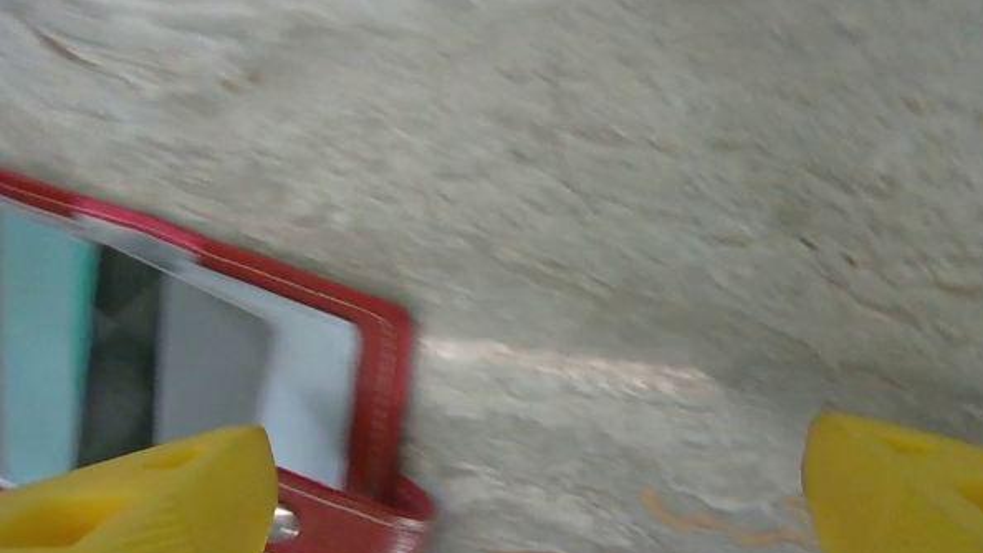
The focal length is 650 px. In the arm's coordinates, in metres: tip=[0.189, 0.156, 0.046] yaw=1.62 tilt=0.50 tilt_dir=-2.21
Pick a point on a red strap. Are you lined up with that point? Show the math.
Red strap: at (354, 545)
Going straight down, the gripper lands at: (606, 366)
Gap right in the picture ~ -0.050 m
Gap up in the picture ~ -0.041 m
Picture right, in the arm's axes = (cos(yaw), sin(yaw)) = (cos(1.62), sin(1.62)) = (-0.049, 0.999)
Picture up, in the arm's axes = (-sin(yaw), cos(yaw)) = (-0.999, -0.049)
Move = gap right * picture right + gap up * picture up = -0.050 * (-0.049, 0.999) + (-0.041) * (-0.999, -0.049) = (0.043, -0.048) m
Target = tip + move = (0.189, 0.156) + (0.043, -0.048) = (0.232, 0.108) m
Length of the move = sqrt(0.043**2 + (-0.048)**2) = 0.064 m
Lined up (within 0.02 m)? 0.064 >= 0.02, so no
